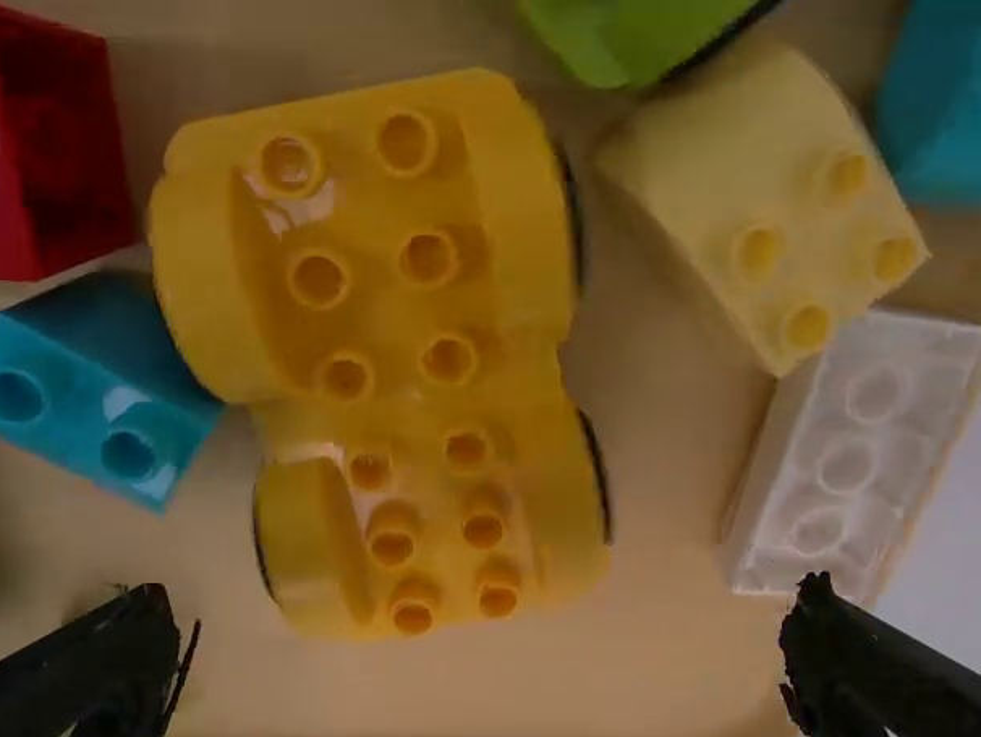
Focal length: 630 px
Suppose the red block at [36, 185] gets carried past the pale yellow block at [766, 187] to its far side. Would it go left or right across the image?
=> right
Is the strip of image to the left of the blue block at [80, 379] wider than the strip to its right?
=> no
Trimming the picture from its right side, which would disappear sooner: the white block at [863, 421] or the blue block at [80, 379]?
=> the white block
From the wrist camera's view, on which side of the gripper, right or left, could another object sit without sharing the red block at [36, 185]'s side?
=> right
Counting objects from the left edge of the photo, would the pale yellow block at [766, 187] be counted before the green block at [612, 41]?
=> no
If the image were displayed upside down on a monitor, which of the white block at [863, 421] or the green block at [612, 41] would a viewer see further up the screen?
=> the white block
